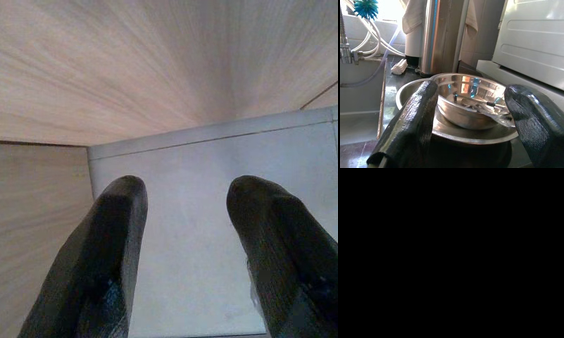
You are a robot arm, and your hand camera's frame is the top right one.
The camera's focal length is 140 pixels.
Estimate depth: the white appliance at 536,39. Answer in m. About 0.416 m
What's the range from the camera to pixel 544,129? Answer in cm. About 6.0 cm
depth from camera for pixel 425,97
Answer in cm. About 7.3 cm
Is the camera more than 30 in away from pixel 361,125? No
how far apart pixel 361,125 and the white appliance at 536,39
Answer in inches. About 25.9 in
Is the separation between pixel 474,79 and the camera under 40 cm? Yes
